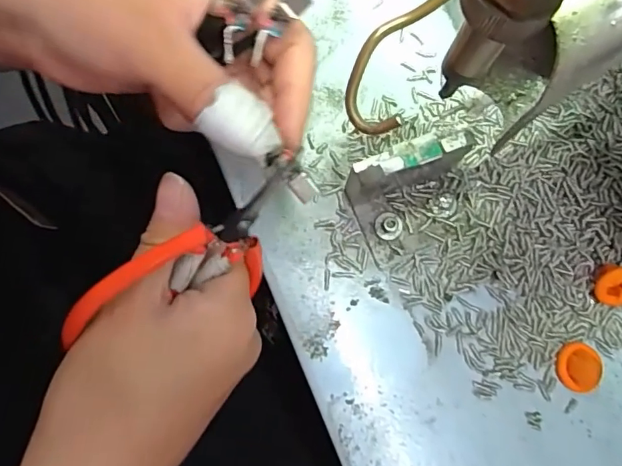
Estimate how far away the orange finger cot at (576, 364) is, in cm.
21.5
